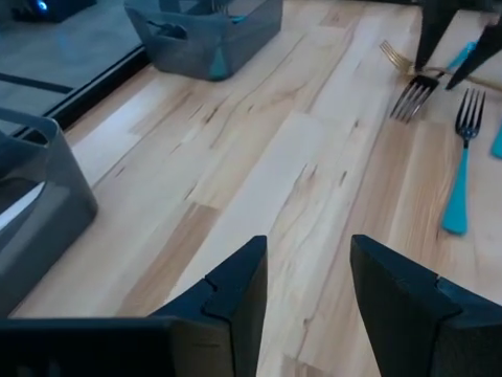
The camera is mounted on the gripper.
(1) Approaching the dark grey bin at x=204, y=36: gripper up or down in frame?
Solution: Up
(2) Lateral avoidance of the dark grey bin at x=204, y=36: which direction should the gripper move?
Solution: Right
